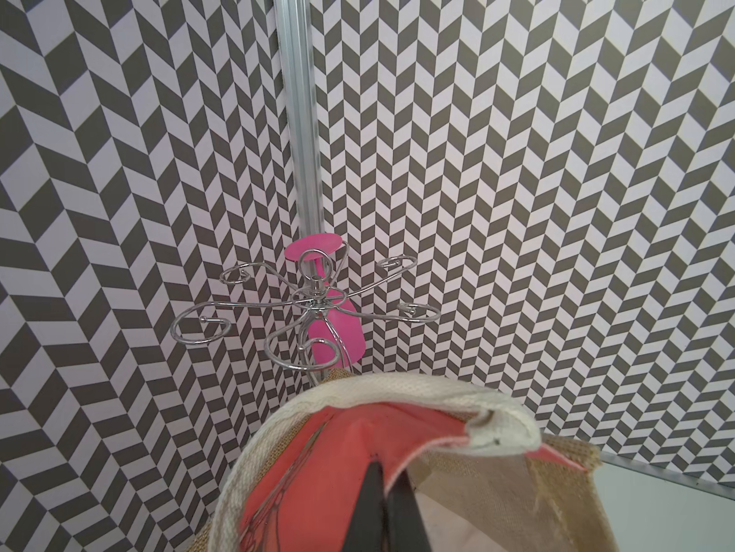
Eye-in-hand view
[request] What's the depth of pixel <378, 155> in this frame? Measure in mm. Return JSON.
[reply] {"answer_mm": 433}
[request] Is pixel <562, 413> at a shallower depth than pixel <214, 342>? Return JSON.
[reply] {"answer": false}
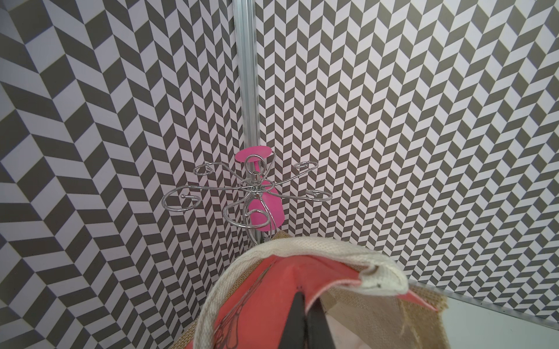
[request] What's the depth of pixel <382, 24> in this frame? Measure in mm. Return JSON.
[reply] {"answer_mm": 337}
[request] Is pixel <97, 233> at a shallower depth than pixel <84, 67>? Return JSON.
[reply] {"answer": false}
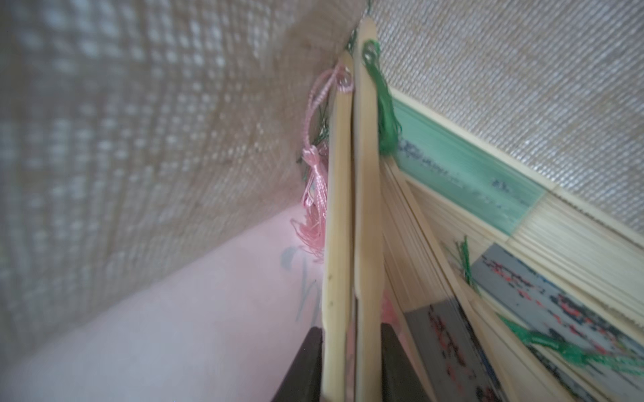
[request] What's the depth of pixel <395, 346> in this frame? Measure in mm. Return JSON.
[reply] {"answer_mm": 77}
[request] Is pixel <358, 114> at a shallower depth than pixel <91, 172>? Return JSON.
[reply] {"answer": false}
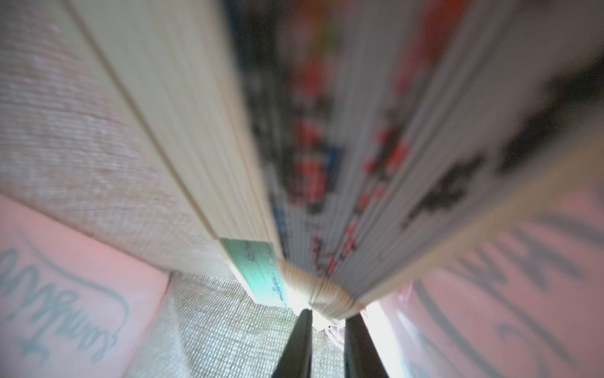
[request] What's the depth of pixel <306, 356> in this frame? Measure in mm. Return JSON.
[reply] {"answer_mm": 66}
